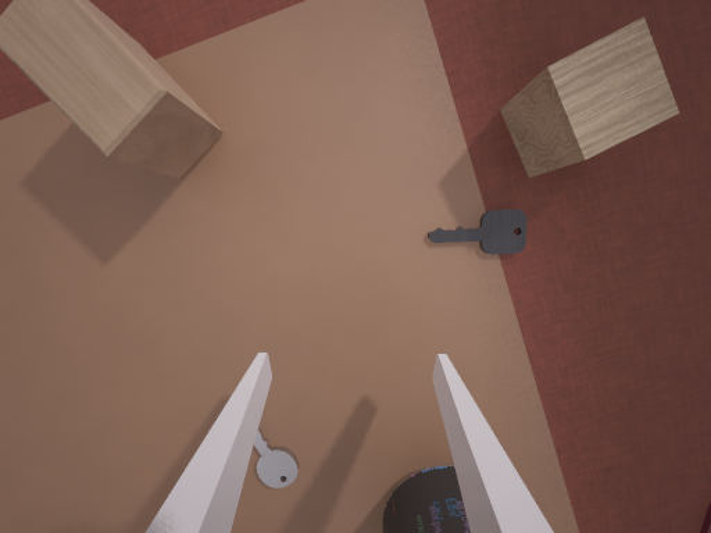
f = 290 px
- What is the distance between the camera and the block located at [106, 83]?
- ~0.106 metres
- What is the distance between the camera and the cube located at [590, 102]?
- ~0.112 metres
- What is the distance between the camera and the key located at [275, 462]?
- ~0.169 metres
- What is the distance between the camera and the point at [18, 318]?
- ~0.166 metres
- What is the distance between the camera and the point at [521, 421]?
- ~0.167 metres
